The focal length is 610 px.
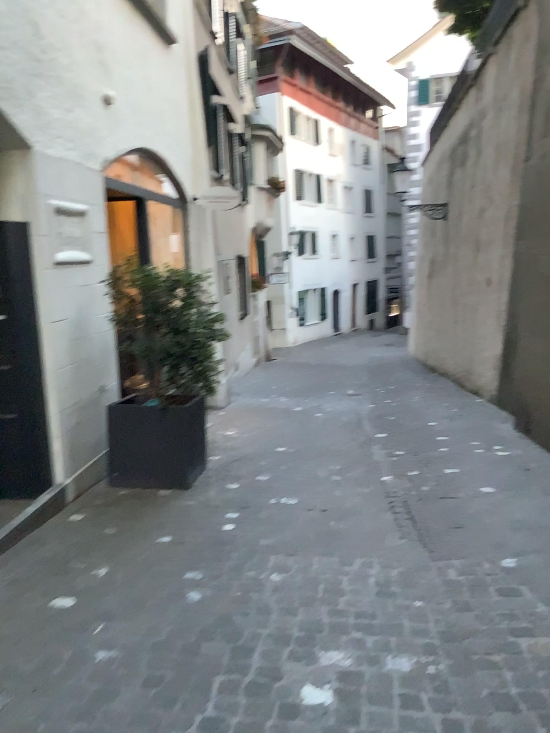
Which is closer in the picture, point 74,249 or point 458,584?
point 458,584

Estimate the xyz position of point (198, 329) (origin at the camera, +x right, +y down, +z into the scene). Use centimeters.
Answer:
(-56, -21, 444)

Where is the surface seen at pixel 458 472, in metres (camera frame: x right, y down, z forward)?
(1.40, 0.86, 4.59)

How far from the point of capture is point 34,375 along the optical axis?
374 centimetres

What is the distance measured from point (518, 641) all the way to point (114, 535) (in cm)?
219

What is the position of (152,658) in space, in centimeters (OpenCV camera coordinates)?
(-46, 113, 228)

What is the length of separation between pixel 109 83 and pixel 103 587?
12.5 ft

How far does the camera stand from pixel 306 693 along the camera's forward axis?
2.08m

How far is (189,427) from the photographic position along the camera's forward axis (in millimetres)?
4453

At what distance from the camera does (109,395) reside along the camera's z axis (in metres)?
4.73

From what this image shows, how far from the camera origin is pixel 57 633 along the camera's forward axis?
245 centimetres

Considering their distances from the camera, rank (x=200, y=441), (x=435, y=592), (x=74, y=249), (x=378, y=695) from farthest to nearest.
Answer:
(x=200, y=441) → (x=74, y=249) → (x=435, y=592) → (x=378, y=695)

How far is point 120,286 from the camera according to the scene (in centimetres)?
449

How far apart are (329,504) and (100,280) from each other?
7.82ft

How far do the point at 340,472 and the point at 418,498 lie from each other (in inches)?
30.4

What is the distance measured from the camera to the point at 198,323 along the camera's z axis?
4457 millimetres

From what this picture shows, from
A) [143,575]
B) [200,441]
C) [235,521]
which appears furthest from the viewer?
[200,441]

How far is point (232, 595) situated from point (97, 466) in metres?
2.08

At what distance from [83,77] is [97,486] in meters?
2.94

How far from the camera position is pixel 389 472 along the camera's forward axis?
4676mm

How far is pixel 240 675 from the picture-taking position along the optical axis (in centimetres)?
218
